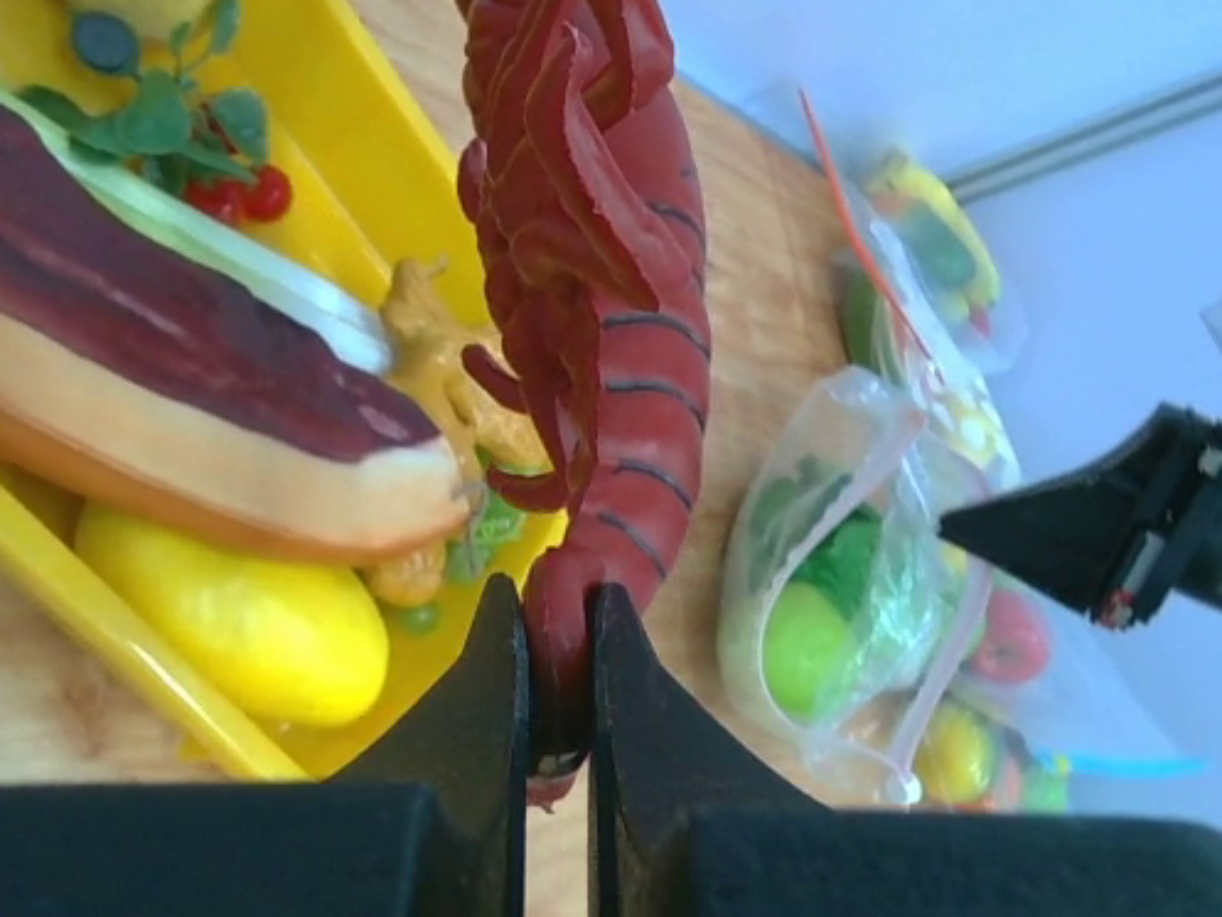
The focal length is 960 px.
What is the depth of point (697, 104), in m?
0.721
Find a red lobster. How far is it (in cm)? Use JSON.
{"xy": [581, 197], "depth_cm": 15.3}
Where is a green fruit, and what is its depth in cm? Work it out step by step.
Location: (810, 647)
Endpoints: (795, 720), (817, 591)
Size in pixels = sqrt((817 - 795)^2 + (720 - 591)^2) = 131 px
Actual size ≈ 7.3 cm
Distance = focal length * actual size / size in pixels = 960 * 7.3 / 131 = 53.5 cm
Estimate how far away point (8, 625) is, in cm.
30.2
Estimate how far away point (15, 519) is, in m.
0.252
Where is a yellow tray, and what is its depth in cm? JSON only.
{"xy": [372, 168], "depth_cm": 41.6}
